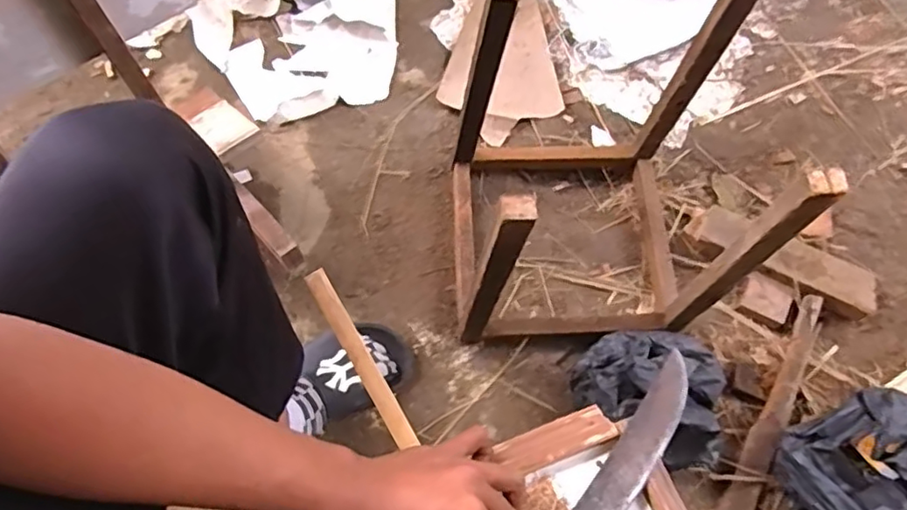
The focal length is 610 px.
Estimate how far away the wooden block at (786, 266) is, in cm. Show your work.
Edge pixels: (694, 215), (877, 304)
Real size ~ 28.4 cm
Apparent size = sqrt((877 - 694)**2 + (304 - 215)**2) = 203 px
Depth = focal length * real size / apparent size = 610 * 28.4 / 203 = 85.3 cm
